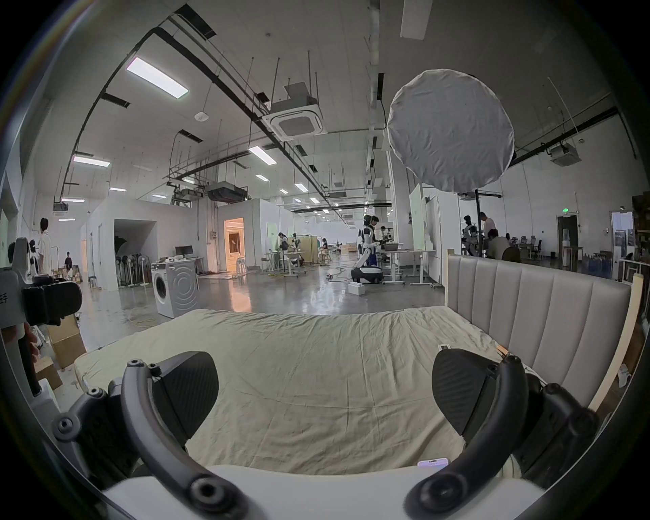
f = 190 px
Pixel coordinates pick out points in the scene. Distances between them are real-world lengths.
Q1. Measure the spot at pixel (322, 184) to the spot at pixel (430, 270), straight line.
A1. Around 240.0in.

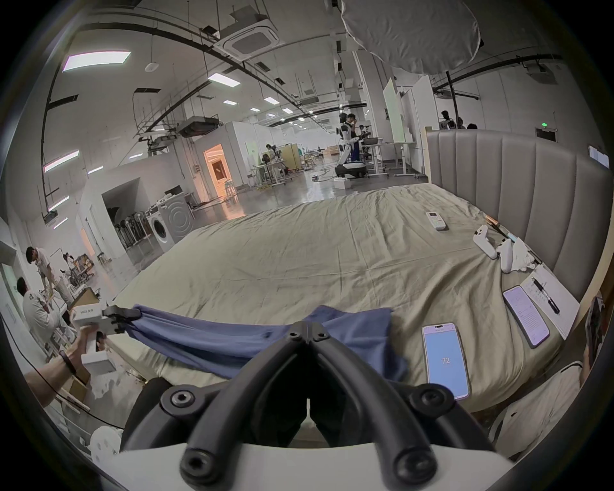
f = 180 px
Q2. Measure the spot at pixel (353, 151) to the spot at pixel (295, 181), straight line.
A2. Around 86.7in.

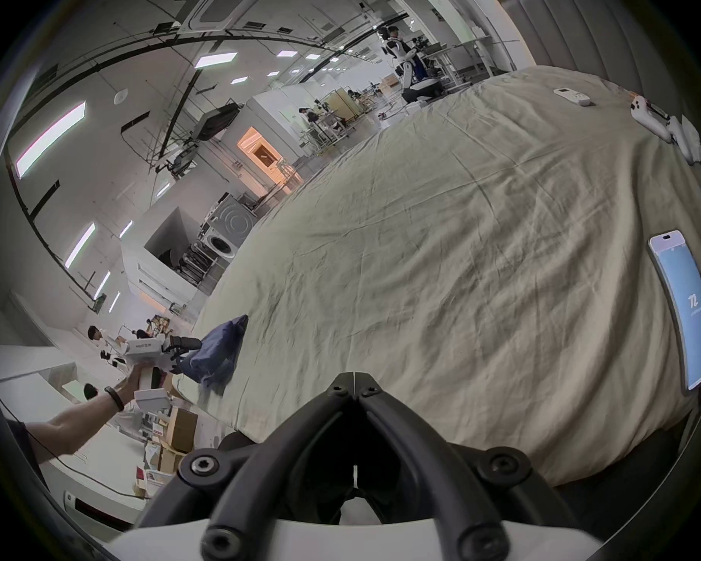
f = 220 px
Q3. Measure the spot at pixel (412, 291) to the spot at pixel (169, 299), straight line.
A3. Around 324.3in.

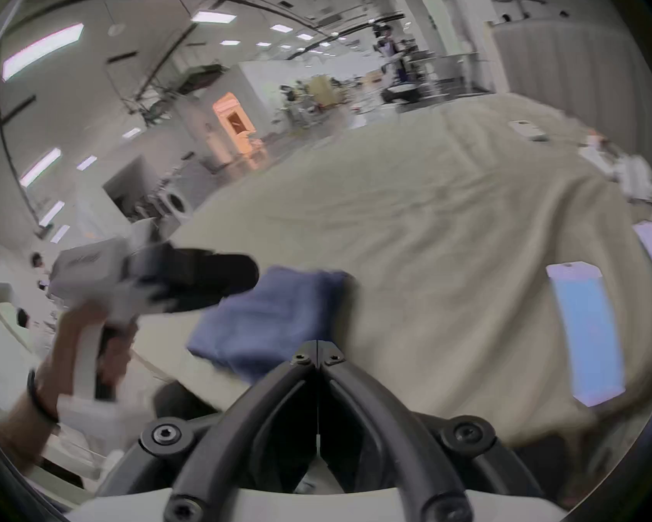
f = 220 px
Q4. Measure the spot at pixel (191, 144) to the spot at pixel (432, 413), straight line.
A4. Around 346.0in.

